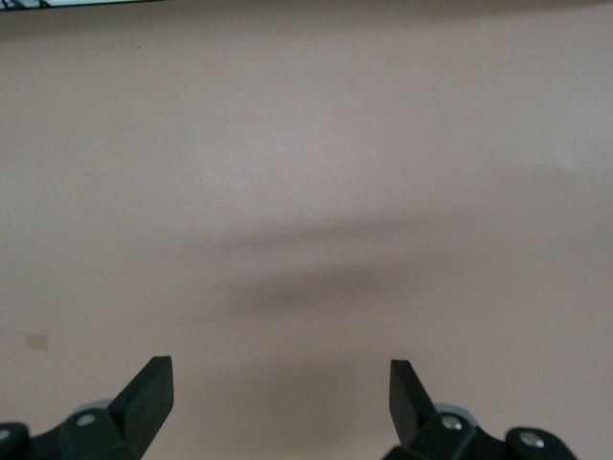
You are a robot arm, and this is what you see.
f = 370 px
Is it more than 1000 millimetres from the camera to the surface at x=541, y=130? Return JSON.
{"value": false}

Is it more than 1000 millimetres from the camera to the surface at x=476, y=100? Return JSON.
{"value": false}

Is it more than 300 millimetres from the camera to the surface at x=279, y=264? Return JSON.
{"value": true}

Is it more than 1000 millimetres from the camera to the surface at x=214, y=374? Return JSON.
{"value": false}

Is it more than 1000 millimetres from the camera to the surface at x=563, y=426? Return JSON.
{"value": false}

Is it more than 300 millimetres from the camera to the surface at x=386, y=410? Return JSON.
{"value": true}

